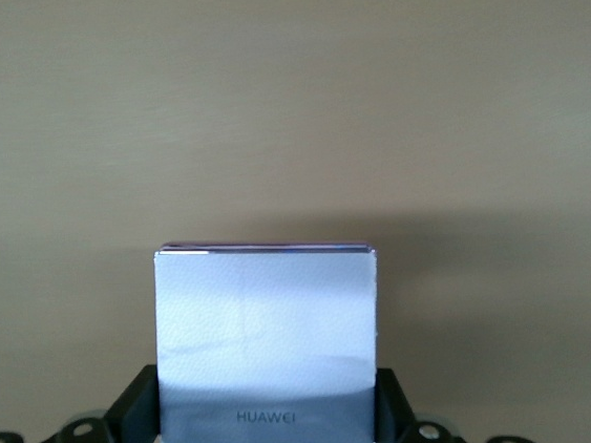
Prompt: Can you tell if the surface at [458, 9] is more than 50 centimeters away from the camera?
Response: Nope.

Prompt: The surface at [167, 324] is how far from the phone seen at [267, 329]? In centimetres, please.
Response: ~3.3 centimeters.

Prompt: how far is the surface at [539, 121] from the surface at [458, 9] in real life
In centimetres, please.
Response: ~6.6 centimeters.

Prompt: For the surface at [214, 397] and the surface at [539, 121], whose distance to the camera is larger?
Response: The surface at [539, 121].

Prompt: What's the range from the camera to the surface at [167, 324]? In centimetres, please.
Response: ~13.3 centimeters.

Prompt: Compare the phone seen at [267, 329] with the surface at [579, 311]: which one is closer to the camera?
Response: The phone seen at [267, 329].

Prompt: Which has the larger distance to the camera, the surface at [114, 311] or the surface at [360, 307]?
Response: The surface at [114, 311].

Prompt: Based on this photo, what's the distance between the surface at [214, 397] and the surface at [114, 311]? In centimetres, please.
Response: ~9.5 centimeters.

